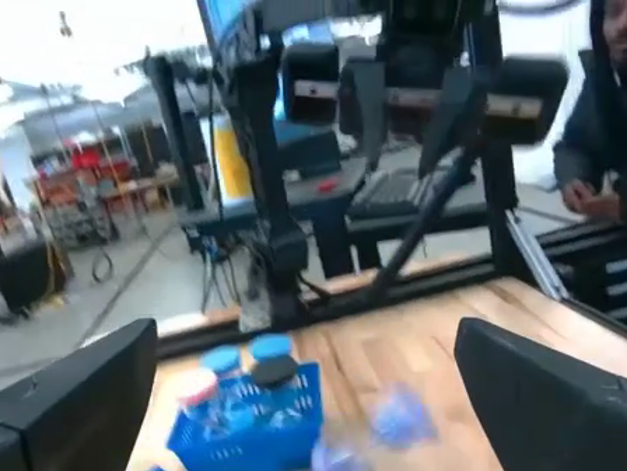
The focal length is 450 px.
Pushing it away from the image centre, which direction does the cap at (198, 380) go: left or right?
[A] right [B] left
[B] left

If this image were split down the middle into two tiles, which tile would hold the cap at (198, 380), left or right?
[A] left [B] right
[A] left

